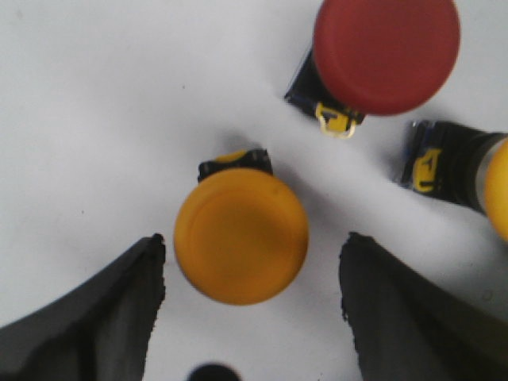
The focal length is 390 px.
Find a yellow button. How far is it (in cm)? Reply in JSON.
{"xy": [240, 238], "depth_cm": 10.7}
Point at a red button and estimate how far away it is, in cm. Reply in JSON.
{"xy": [385, 53], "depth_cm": 10.2}
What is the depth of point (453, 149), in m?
0.148
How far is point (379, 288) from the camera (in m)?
0.096
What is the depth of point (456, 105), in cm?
18.1
